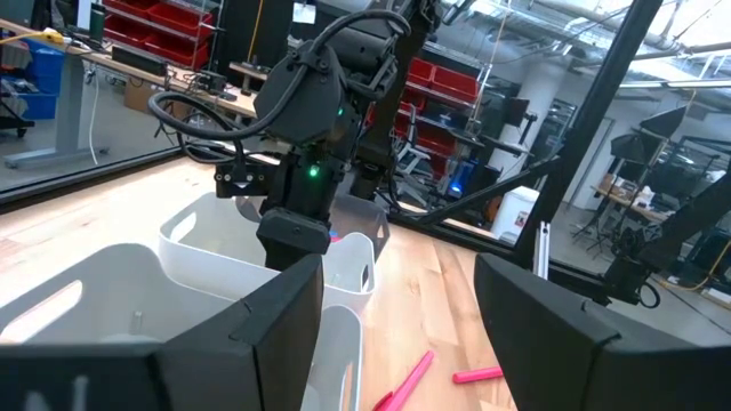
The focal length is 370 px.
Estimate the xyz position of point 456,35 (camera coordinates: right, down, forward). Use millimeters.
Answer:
(1127, -2226, 4728)

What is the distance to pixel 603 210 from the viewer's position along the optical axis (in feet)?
15.603

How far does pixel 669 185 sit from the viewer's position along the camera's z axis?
15.516ft

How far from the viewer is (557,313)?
6.8 cm

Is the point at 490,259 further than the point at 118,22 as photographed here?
No

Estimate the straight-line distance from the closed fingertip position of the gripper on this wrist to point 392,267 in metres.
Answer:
0.472

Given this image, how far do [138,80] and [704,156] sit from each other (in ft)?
19.818

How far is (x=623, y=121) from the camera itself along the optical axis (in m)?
4.648

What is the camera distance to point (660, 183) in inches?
186.88

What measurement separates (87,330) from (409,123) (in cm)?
435.0

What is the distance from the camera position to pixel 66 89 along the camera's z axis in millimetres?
2370

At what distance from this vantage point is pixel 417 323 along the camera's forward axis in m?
0.454

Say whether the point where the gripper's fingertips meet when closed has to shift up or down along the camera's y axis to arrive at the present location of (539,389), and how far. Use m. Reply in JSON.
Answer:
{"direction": "down", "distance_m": 0.017}

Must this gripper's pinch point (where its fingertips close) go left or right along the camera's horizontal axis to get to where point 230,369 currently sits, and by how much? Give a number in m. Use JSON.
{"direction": "left", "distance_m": 0.029}

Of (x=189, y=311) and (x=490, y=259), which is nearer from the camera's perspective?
(x=490, y=259)

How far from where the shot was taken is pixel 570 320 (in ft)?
0.215

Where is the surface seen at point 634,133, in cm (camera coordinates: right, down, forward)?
(317.4, -90.9, 437.0)

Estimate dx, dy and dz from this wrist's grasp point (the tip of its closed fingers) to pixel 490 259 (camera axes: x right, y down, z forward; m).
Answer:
(0.022, -0.006, -0.011)

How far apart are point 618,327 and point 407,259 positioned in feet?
1.851

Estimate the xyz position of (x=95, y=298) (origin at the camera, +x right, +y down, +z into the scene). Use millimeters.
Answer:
(-187, 61, 251)

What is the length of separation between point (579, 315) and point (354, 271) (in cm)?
35.7

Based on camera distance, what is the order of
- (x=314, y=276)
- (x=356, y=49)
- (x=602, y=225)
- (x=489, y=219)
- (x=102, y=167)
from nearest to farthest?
(x=314, y=276), (x=356, y=49), (x=102, y=167), (x=489, y=219), (x=602, y=225)

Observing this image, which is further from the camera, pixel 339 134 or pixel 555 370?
pixel 339 134

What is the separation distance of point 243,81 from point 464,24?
9.451 ft

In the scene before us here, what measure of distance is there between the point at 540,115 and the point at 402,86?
15.568 feet

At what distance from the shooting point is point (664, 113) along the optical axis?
414.4cm

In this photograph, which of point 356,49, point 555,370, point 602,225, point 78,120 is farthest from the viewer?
point 602,225
